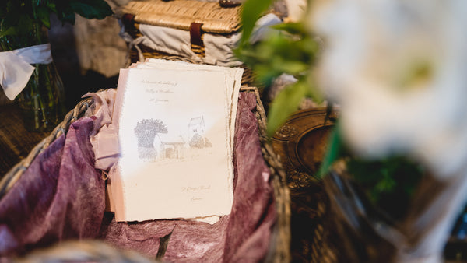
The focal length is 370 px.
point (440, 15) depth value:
25.1 cm.
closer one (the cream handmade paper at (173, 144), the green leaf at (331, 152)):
The green leaf.
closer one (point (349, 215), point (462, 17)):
Point (462, 17).
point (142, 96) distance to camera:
52.7 cm.
